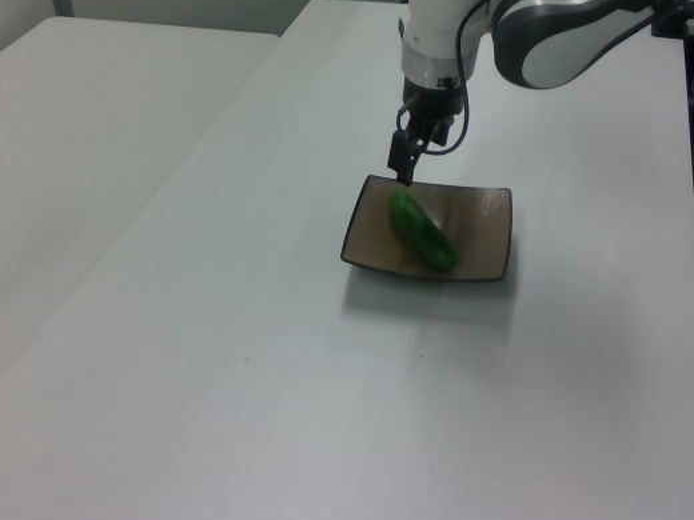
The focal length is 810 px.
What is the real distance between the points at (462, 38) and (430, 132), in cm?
15.8
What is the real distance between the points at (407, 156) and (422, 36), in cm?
16.5
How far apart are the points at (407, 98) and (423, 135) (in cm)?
5.8
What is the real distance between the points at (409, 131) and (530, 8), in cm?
23.7
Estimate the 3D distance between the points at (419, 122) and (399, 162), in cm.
6.1
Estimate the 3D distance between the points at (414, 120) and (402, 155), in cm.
4.6
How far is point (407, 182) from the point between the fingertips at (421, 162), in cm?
4.9
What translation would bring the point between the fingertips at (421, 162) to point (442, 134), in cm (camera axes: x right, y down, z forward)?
3.0, -3.9, 0.3
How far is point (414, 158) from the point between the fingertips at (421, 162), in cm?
7.4
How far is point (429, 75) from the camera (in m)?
0.95
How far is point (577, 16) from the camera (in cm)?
80.6
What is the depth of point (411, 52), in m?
0.95
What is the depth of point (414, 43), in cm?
93.8
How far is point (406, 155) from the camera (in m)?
1.03
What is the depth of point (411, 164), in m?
1.06
